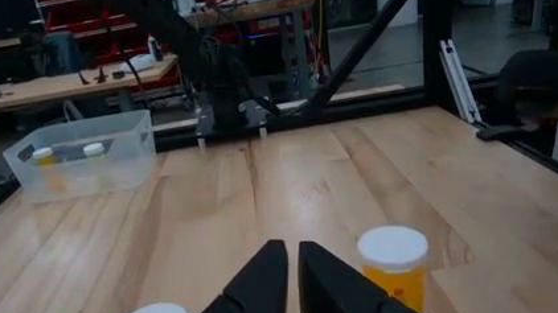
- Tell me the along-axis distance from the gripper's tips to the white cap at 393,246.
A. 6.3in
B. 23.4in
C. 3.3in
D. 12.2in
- A. 6.3in
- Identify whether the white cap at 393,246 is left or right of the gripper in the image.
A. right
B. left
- A. right
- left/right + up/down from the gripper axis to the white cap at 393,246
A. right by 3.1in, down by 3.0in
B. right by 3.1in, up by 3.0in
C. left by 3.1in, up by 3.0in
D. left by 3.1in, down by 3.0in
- A. right by 3.1in, down by 3.0in
